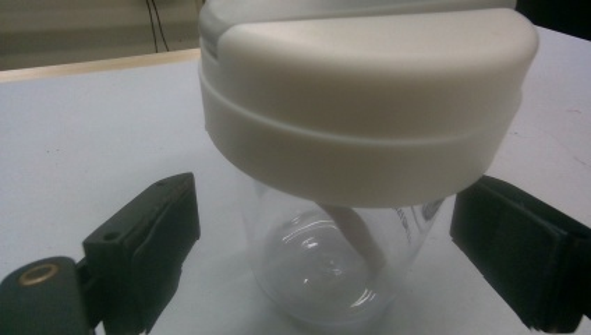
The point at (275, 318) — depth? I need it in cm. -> around 13.0 centimetres
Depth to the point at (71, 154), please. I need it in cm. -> around 21.1 centimetres
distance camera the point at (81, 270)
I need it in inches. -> around 2.4 inches
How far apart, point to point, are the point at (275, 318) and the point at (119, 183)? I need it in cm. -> around 13.2 centimetres
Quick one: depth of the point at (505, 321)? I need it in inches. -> around 5.1 inches
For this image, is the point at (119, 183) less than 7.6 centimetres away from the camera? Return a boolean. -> false
